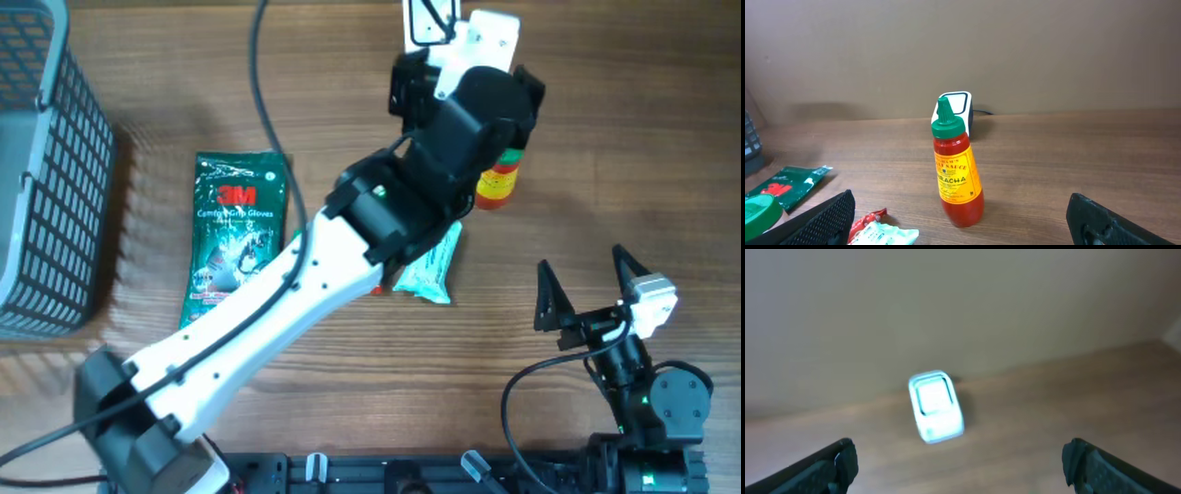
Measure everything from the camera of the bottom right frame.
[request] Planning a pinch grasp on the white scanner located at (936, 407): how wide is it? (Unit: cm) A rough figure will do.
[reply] The white scanner located at (936, 407): about 9 cm.
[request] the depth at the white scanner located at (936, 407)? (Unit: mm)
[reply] Somewhere near 459 mm.
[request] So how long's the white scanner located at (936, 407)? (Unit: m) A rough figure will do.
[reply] 0.15 m end to end.
